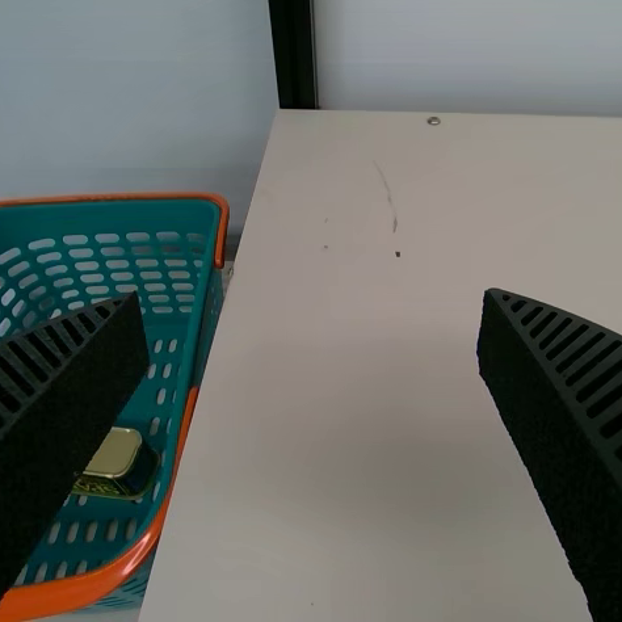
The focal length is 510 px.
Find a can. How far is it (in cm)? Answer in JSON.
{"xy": [124, 457], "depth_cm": 47.8}
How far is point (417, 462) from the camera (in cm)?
29.6
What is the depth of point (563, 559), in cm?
26.2
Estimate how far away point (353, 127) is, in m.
0.534
